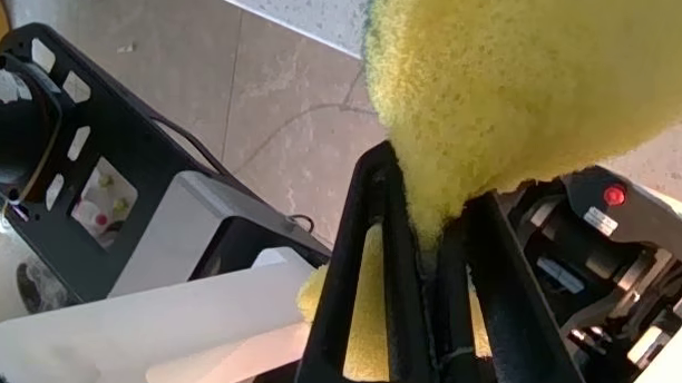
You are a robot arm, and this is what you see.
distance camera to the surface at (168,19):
1780 mm
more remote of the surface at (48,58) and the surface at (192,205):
the surface at (48,58)
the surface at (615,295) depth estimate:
1018 mm
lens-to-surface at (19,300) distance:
2017 mm
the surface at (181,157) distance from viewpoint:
521 mm
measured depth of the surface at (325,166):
1578 mm
